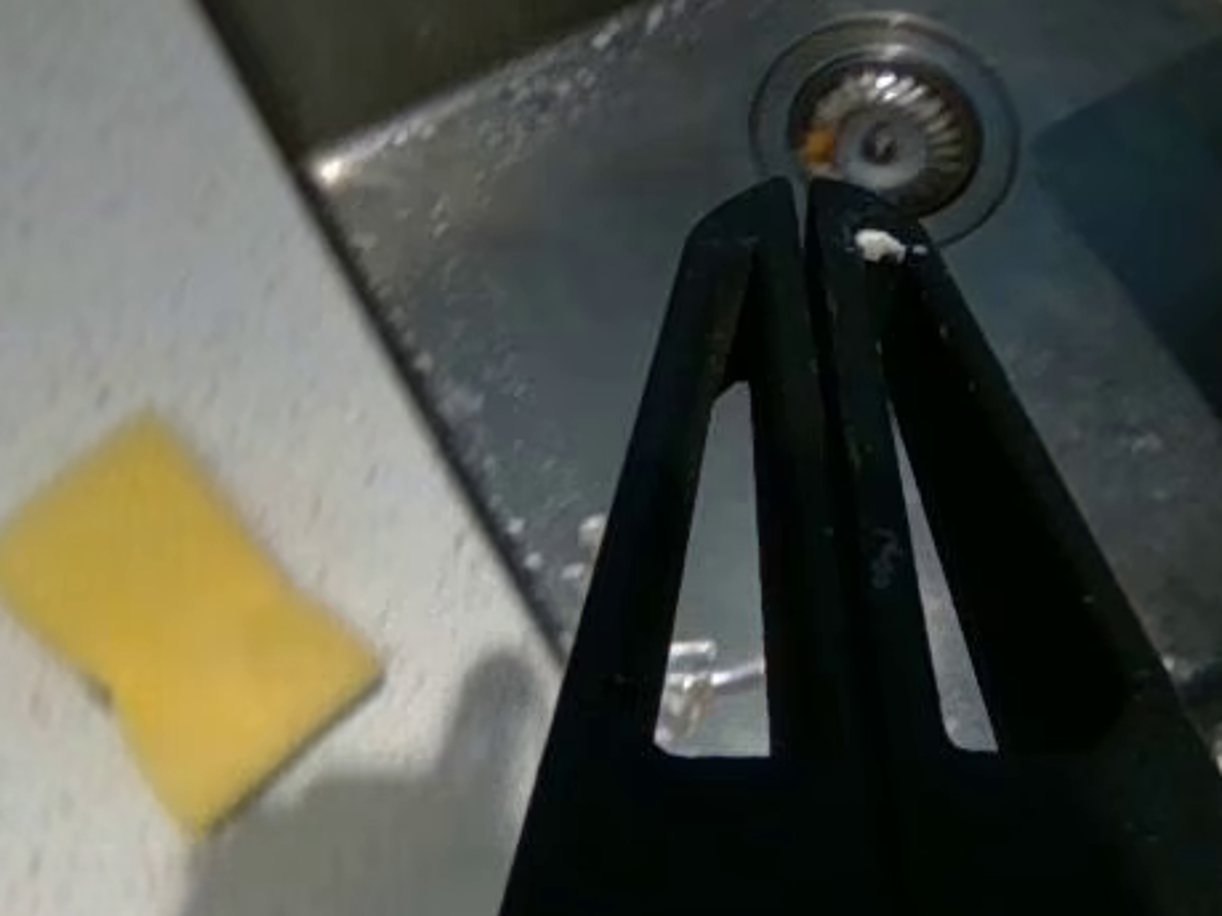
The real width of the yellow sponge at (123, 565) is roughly 0.047 m.
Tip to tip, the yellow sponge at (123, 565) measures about 0.089 m.
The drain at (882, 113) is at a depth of 0.737 m.
